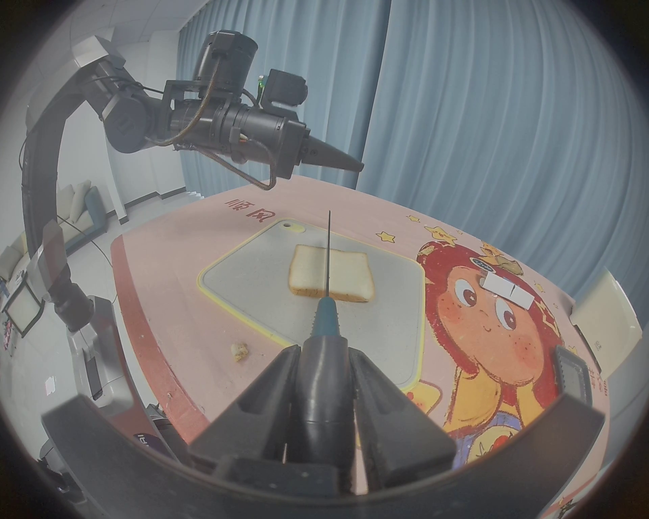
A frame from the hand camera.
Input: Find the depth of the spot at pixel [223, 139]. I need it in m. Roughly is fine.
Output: 0.15 m.
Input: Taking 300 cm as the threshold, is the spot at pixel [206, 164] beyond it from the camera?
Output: No.
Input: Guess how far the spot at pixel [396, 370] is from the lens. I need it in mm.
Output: 130 mm.
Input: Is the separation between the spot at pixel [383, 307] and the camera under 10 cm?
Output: No.
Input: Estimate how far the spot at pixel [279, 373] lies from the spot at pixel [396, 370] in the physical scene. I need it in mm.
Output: 116 mm.
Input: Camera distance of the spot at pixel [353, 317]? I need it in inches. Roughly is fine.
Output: 7 in.
